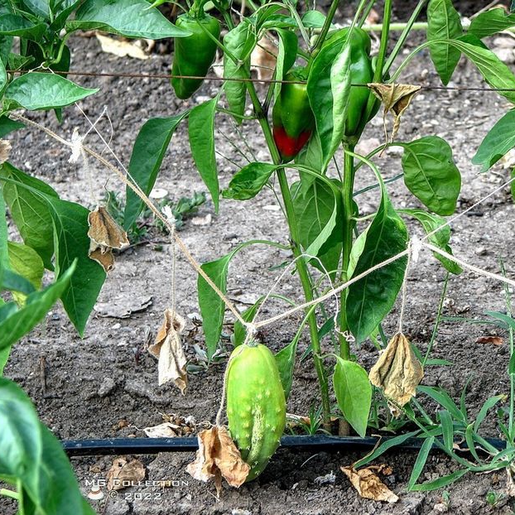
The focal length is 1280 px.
**Work out how long the green leaf at 379,281 is.**
138 mm.

**What's the depth to the green cucumber at 254,405?**
1141 mm.

**Determine the length of the ripening red pepper at 292,116.**
86 mm.

**Find the true width of the curled dry leaf at 397,372.**
48 mm.

**What would you say the width of the green cucumber at 254,405 is?**
51 mm.

**Planning a pinch grasp on the ripening red pepper at 292,116: how wide is it?**
39 mm.

**The green pepper at 357,78, length end to end?**
97 mm.

**Along the viewing direction, how far away is the ripening red pepper at 292,116?**
1176 mm.

